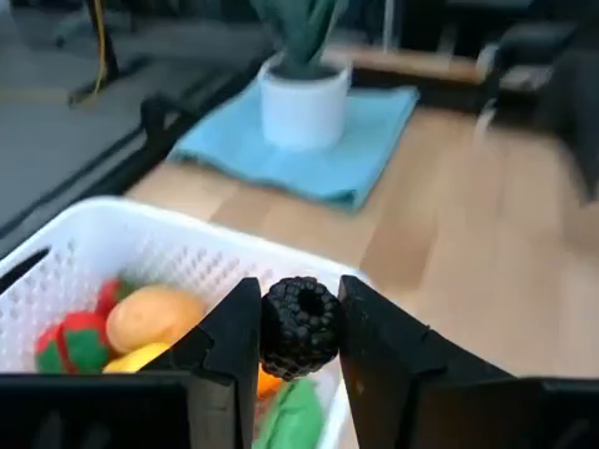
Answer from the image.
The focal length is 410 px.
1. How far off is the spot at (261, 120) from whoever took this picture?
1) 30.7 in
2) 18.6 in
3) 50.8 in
2
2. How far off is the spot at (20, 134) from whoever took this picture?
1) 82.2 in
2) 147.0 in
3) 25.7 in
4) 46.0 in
1
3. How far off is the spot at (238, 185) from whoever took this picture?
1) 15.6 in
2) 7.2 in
1
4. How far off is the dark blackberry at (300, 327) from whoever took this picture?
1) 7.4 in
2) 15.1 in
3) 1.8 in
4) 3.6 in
4
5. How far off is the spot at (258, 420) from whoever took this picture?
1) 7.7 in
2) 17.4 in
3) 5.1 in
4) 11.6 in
1
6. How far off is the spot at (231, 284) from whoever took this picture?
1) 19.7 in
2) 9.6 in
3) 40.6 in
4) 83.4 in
2
